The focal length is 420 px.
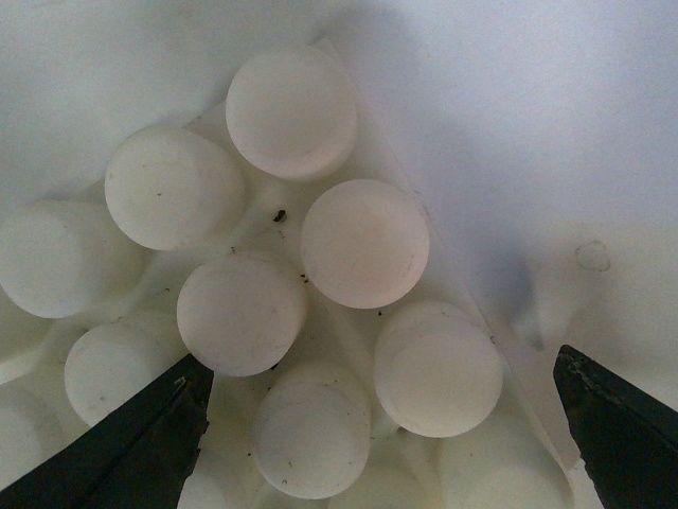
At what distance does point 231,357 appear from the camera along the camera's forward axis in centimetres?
8.7

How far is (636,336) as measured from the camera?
0.354 ft

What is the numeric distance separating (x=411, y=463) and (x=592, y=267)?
0.067m

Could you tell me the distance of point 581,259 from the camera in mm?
107

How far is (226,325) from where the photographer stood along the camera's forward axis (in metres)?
0.086

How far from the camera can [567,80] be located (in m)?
0.103

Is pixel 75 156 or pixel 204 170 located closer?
pixel 204 170

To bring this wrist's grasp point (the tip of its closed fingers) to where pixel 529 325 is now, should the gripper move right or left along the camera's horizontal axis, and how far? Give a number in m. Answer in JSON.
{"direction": "right", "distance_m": 0.042}

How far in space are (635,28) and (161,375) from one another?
134 mm

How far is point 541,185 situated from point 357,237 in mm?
55

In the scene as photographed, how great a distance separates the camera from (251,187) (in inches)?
4.08

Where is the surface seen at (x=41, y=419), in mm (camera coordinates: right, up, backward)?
(-71, -38, -99)

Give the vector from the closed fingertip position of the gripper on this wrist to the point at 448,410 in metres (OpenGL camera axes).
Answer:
(0.014, -0.008, 0.016)

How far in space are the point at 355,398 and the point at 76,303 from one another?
0.068 metres

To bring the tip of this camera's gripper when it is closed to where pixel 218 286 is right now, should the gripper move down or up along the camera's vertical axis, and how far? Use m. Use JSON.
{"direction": "up", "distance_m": 0.017}

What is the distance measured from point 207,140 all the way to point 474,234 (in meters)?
0.069

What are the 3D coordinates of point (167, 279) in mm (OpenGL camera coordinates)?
(-45, -5, -109)

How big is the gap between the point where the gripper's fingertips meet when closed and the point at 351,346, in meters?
0.007

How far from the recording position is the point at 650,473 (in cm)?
7.2

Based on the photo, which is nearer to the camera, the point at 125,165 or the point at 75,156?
the point at 125,165

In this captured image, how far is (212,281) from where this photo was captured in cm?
8.6

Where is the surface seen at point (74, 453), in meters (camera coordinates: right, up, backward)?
(-0.041, -0.030, -0.065)

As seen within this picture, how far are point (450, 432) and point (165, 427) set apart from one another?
55 mm

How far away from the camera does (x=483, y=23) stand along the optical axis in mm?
104
